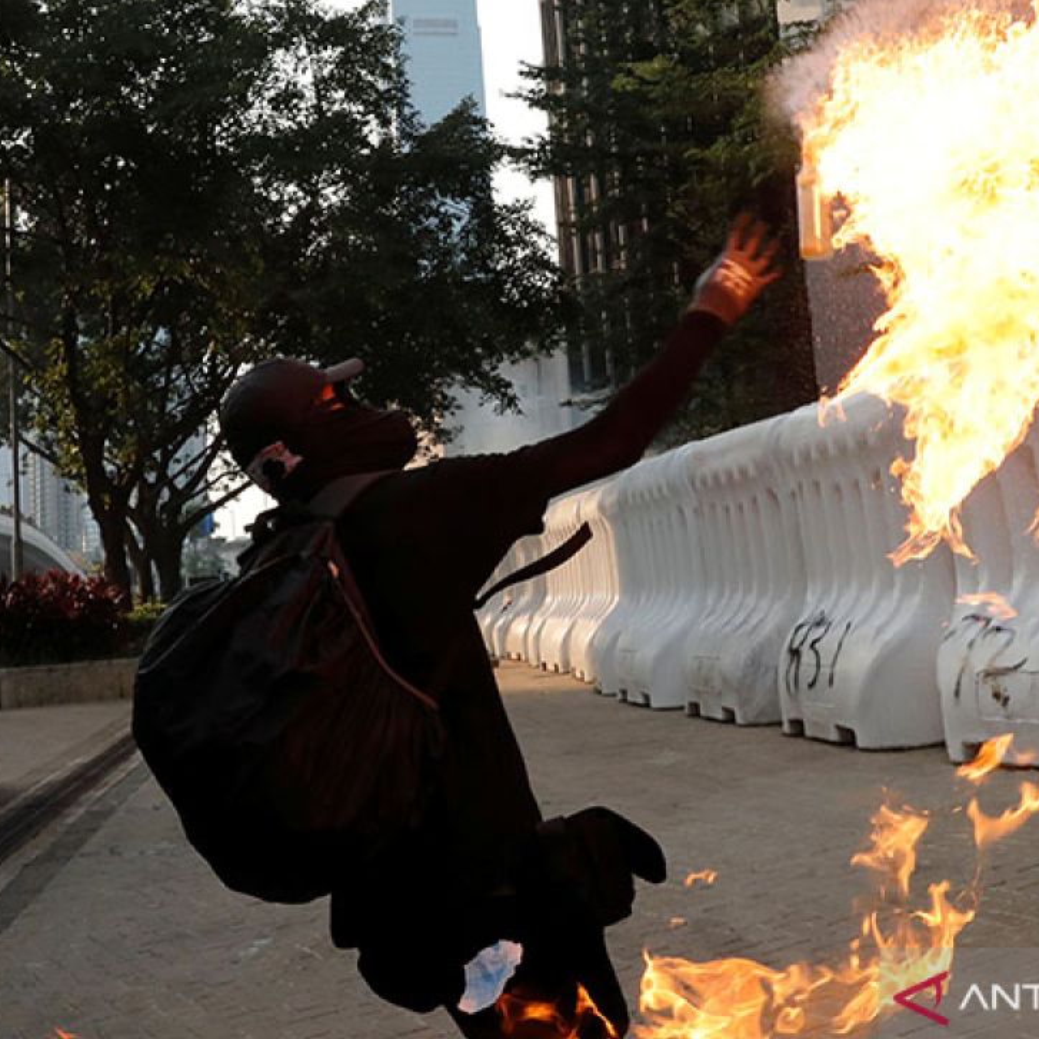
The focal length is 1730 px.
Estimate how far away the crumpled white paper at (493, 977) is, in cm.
282.0
